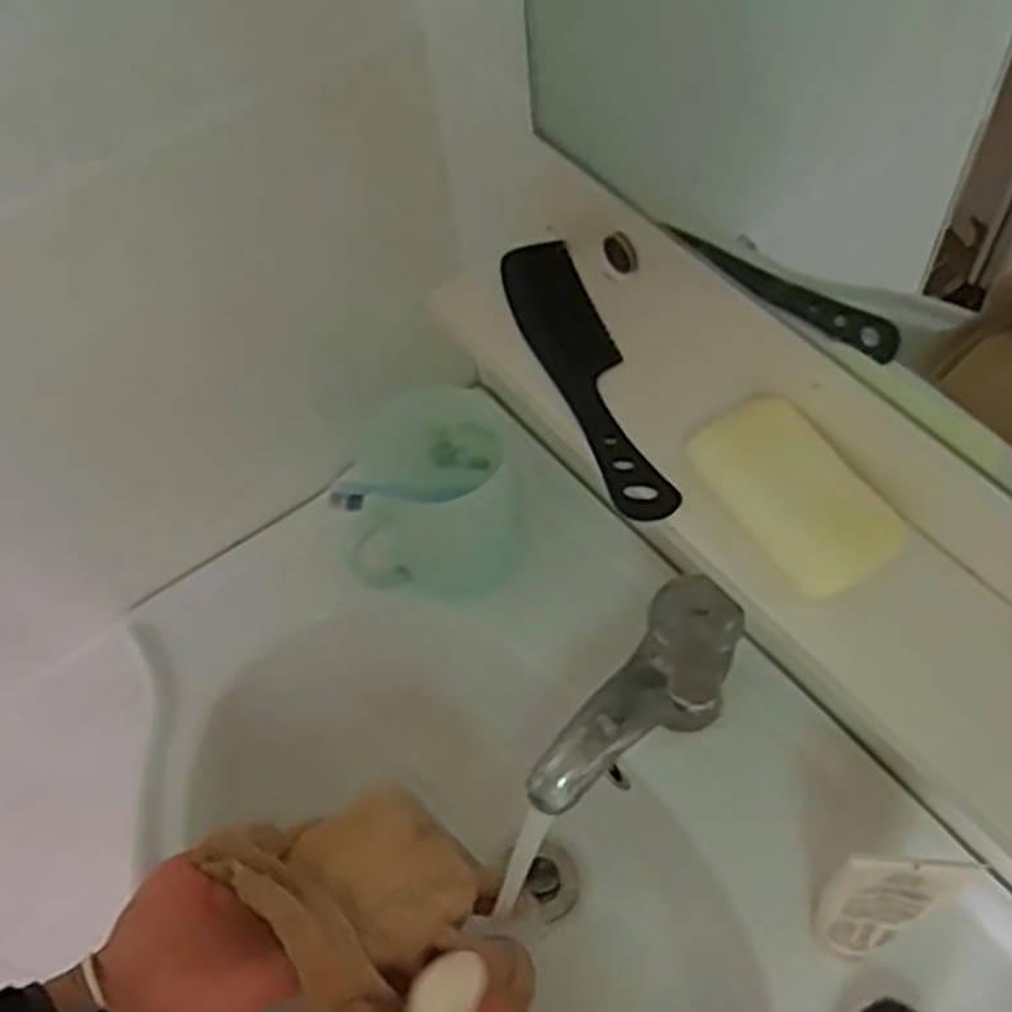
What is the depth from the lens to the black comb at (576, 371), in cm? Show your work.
Opposite edges: (519, 248), (661, 521)
Physical size parallel to the image plane ≈ 14.6 cm
Size in the image = √((661 − 519)² + (521 − 248)²) = 308 px
Focal length ≈ 980 px
Depth = focal length × physical size / size in the image = 980 × 14.6 / 308 = 46.5 cm
